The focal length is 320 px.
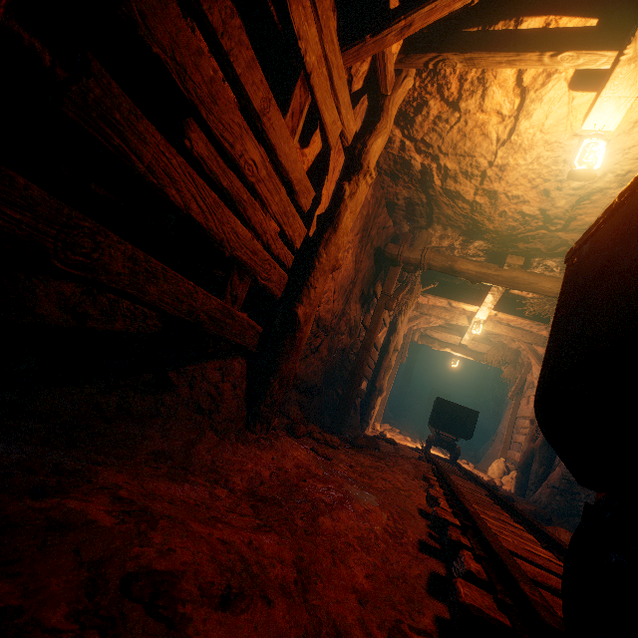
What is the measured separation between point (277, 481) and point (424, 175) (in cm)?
499

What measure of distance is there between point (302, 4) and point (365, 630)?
335cm

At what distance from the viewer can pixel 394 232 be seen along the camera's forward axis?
738 cm

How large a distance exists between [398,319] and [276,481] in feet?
23.9

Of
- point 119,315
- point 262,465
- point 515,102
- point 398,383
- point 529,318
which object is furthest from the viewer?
point 398,383

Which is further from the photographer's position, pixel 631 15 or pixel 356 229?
pixel 356 229

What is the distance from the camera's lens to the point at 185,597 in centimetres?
86

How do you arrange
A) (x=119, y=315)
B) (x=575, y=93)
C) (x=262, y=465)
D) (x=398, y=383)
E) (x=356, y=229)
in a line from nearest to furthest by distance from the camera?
(x=119, y=315) < (x=262, y=465) < (x=575, y=93) < (x=356, y=229) < (x=398, y=383)

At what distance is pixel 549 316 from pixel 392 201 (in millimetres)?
4998

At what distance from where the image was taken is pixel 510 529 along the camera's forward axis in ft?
8.75

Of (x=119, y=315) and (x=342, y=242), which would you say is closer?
(x=119, y=315)

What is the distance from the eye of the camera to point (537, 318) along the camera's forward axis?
310 inches

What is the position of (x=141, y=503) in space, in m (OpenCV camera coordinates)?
(-0.67, 0.69, 1.19)

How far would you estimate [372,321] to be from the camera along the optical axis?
6.63 meters

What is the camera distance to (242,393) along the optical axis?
2754 millimetres

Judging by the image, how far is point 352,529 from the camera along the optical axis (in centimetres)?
197

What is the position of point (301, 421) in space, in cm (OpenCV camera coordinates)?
(-24, 143, 445)

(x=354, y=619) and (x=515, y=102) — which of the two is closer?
(x=354, y=619)

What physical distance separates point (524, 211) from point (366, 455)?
4.41 metres

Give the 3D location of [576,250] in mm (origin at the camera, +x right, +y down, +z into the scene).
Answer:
(1076, -285, 1332)

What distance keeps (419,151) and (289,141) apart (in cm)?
325

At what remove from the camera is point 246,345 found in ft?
8.73

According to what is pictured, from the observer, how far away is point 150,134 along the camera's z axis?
1451mm
